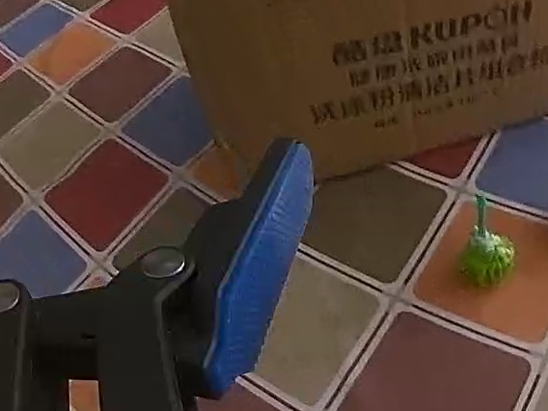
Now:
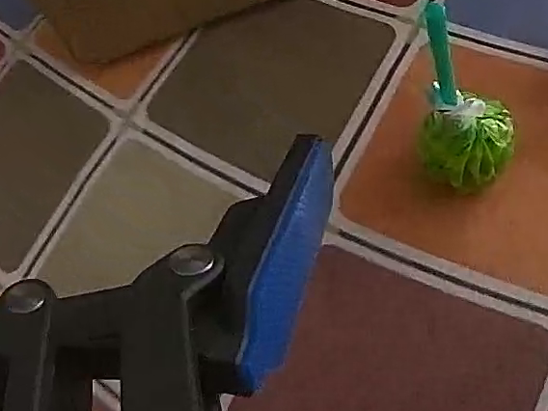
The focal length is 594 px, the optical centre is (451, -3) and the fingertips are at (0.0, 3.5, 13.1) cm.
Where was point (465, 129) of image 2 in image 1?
[488, 251]
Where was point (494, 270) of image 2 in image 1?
[498, 327]
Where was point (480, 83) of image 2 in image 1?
[495, 226]
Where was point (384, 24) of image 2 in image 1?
[440, 189]
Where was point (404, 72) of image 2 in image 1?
[452, 218]
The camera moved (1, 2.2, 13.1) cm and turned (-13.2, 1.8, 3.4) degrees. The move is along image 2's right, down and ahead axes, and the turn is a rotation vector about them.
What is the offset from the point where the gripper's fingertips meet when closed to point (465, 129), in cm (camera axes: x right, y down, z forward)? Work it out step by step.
Same point in image 1: (488, 251)
Lens distortion: too large to triangulate
Depth ≈ 13.9 cm
Right of the camera = (x - centre x) · depth / focal length = (465 - 451) · 13.9 / 594 = 0.3 cm
Down from the camera = (y - centre y) · depth / focal length = (129 - (-3)) · 13.9 / 594 = 3.1 cm
Offset = (right, down, depth) - fingertips = (0.3, 3.1, 13.9) - (0.0, 3.5, 13.1) = (0.3, -0.4, 0.8) cm
Between the fingers? maybe
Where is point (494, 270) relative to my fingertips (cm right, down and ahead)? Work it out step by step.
Same point in image 1: (498, 327)
Lens distortion: too large to triangulate
Depth ≈ 13.9 cm
Right of the camera ≈ 1.1 cm
Down from the camera ≈ 6.9 cm
Offset = (right, down, depth) - fingertips = (1.1, 6.9, 13.9) - (0.0, 3.5, 13.1) = (1.1, 3.4, 0.8) cm
Between the fingers? no
